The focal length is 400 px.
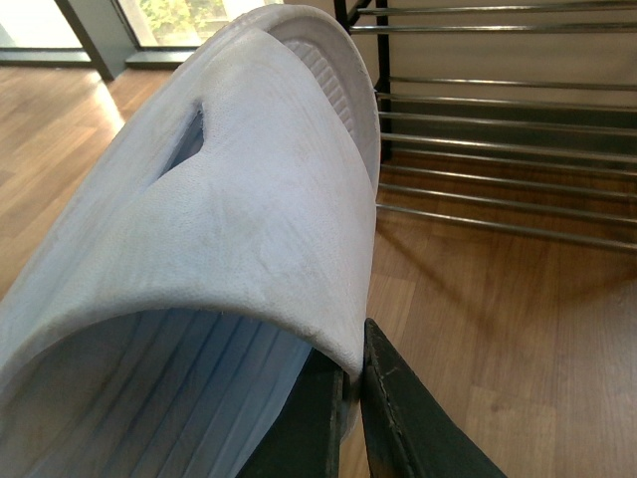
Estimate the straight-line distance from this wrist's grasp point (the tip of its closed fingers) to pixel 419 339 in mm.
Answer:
509

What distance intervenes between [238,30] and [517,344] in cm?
56.3

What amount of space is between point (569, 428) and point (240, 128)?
0.556 metres

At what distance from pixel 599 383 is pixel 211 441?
1.792 feet

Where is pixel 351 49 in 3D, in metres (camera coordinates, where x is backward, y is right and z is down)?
(-0.160, 0.013, -0.079)

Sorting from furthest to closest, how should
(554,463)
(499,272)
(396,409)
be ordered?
(499,272) → (554,463) → (396,409)

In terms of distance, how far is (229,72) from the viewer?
9.7cm

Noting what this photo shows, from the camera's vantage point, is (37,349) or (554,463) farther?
(554,463)

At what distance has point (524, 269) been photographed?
2.033 ft

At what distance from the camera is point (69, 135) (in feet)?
3.822

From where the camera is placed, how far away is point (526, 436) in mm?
473

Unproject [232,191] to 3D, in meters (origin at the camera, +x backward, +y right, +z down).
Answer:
(-0.074, -0.016, -0.010)

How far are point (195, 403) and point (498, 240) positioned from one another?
63.2 cm

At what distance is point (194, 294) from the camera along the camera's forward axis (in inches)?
2.41

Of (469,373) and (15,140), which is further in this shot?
(15,140)

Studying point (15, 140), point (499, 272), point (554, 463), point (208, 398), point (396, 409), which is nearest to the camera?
point (396, 409)

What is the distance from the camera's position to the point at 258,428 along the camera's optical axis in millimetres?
132

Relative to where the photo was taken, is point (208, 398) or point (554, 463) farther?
point (554, 463)

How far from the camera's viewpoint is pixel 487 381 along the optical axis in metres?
0.523

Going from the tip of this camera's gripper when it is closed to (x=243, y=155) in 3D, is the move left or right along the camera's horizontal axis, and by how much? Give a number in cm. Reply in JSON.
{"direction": "left", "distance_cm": 2.3}

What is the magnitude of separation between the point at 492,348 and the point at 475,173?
0.355m

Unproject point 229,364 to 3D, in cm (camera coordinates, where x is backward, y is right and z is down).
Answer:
(-14.0, -3.2, 4.3)

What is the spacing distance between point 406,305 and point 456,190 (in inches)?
10.37

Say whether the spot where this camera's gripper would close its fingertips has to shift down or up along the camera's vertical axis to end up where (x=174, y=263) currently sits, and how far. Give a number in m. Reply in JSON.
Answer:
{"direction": "up", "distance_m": 0.019}

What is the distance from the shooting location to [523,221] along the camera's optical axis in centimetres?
67.4

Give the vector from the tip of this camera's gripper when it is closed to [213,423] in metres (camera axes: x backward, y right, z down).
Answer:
(-0.031, -0.043, 0.038)

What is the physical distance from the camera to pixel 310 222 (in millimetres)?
80
